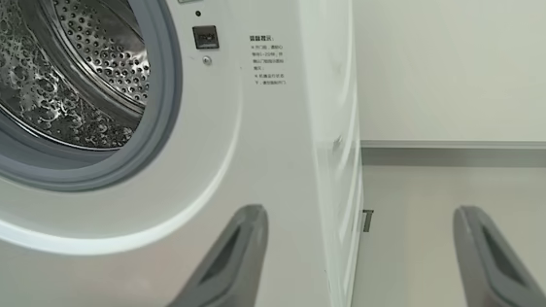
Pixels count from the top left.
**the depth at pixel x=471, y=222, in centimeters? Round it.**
10

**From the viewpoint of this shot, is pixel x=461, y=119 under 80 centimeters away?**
nope

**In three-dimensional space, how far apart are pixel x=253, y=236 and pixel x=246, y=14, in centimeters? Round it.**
36

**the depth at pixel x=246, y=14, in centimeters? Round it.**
44

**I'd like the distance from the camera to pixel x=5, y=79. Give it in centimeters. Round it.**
71

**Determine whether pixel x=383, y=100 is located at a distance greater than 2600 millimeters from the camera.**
nope

